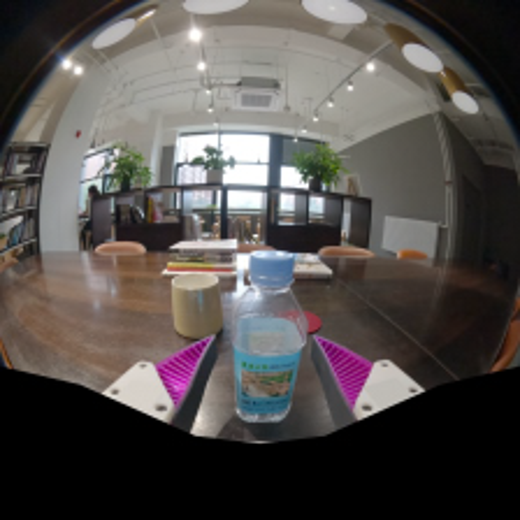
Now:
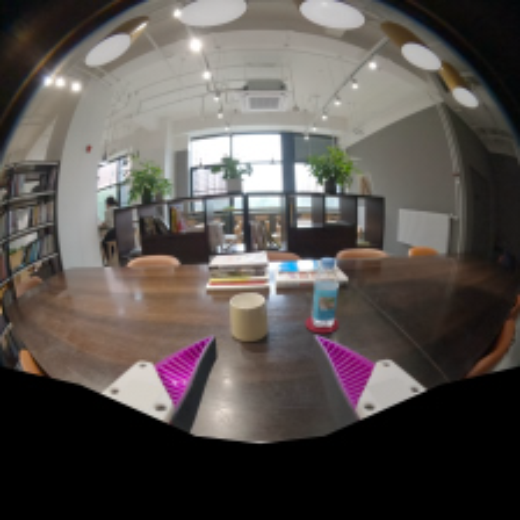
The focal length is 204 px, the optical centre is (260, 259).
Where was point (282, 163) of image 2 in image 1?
[268, 165]
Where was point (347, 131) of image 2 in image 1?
[337, 136]
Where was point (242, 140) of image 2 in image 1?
[230, 139]
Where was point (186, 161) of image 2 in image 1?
[173, 156]
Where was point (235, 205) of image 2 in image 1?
[217, 204]
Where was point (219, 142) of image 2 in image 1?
[207, 139]
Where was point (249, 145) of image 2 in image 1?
[237, 144]
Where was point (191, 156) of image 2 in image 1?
[178, 152]
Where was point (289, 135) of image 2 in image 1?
[277, 138]
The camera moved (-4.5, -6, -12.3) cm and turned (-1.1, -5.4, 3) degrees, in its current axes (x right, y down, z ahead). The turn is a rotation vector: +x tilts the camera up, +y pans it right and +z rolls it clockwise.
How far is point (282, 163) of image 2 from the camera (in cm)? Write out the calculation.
Match in image 1: (268, 165)
Lens distortion: too large to triangulate
Estimated depth ≈ 617.4 cm
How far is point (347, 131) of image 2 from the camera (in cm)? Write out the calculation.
Match in image 1: (337, 136)
Lens distortion: too large to triangulate
Estimated depth ≈ 519.4 cm
